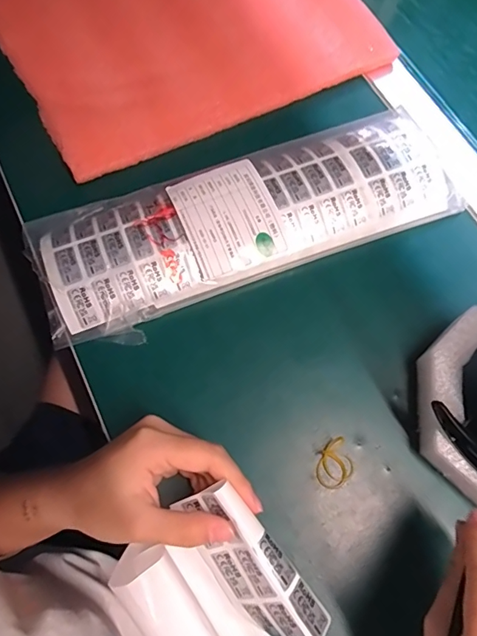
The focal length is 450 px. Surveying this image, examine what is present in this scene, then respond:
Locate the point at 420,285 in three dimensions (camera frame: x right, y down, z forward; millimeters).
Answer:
(146, -26, 363)

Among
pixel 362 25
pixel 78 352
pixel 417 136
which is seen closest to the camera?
pixel 78 352

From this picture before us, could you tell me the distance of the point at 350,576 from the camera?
29.8 cm

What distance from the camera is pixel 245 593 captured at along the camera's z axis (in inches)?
10.32

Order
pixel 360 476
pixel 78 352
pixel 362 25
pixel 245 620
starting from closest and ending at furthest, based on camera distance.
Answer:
pixel 245 620, pixel 360 476, pixel 78 352, pixel 362 25

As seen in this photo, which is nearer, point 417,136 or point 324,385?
point 324,385

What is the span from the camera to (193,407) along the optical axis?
340 mm

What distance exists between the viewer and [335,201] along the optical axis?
366mm

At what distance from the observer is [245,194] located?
14.34 inches

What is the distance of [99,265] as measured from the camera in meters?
0.346

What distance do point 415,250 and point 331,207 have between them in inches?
3.11

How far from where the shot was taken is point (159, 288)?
0.350 m

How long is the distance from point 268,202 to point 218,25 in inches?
9.34

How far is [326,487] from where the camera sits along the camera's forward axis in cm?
31.2

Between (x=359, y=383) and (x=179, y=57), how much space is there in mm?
353

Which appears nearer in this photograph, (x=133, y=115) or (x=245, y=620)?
(x=245, y=620)

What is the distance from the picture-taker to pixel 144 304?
35.0cm

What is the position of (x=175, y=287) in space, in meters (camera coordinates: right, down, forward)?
(-0.050, -0.024, 0.352)

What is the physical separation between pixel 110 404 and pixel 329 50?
1.311 ft

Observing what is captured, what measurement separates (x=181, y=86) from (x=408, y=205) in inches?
9.33

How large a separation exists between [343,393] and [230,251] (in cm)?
14.0

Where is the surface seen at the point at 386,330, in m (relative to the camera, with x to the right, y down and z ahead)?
(0.116, 0.010, 0.353)
